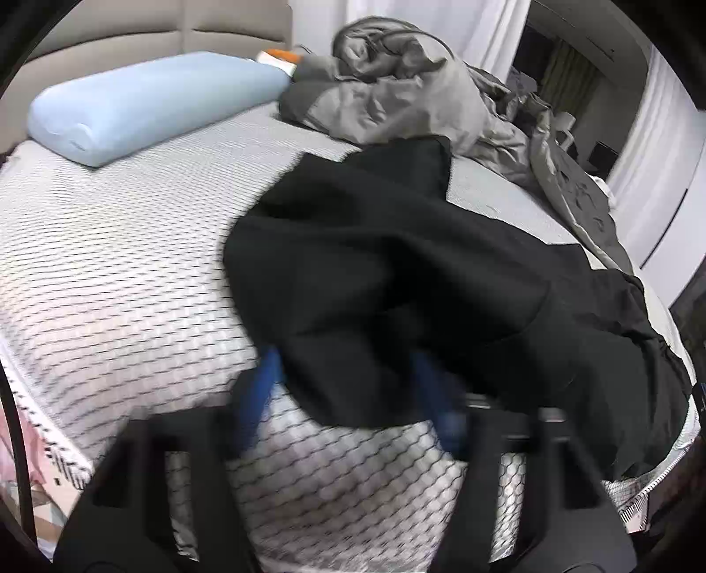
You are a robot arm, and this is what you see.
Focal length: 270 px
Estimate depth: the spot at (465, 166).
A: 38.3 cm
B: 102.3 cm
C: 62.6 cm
C
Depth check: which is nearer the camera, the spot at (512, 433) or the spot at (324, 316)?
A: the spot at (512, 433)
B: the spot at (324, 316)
A
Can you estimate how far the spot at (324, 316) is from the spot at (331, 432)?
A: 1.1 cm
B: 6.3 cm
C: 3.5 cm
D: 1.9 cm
B
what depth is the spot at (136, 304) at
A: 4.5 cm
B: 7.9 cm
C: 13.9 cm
C
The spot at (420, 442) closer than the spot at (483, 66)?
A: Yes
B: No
A
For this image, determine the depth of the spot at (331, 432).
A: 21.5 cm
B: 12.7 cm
B
